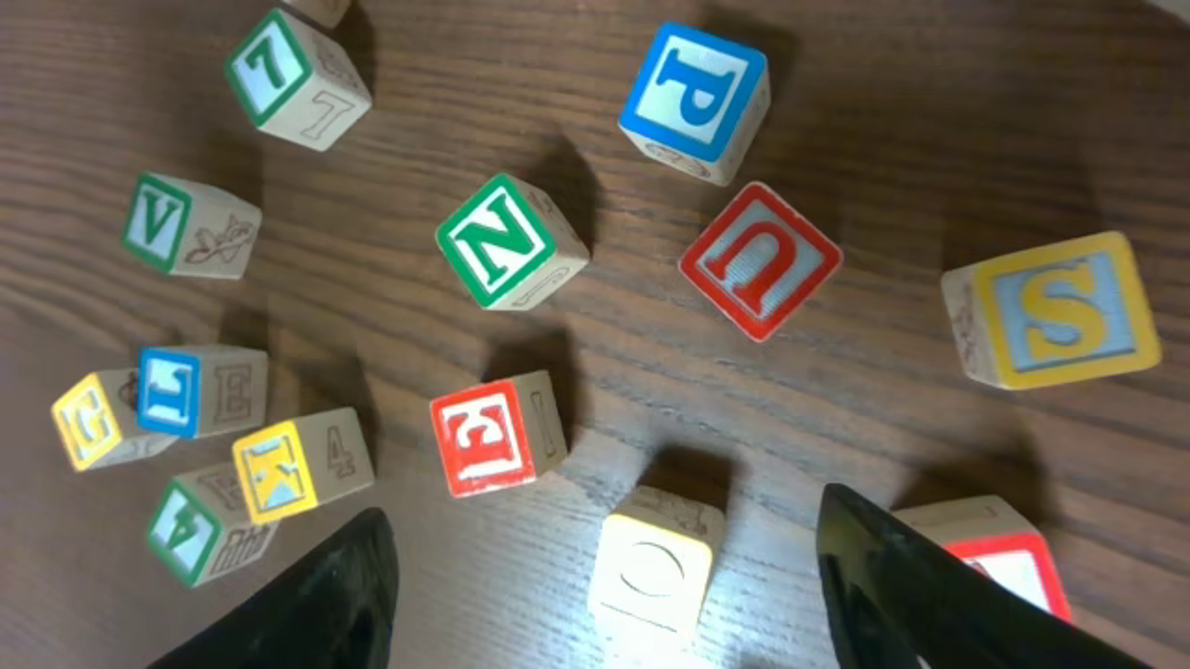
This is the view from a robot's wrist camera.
### Which way, left or right in the camera view, would the red-lettered cube @ column 497, row 424 need to slide to close the horizontal gap with the block @ column 1047, row 305?
Right

### Should someone behind the camera, looking the same way, grab the block @ column 1047, row 305 with their right or left hand to avoid reaching across their body?
Right

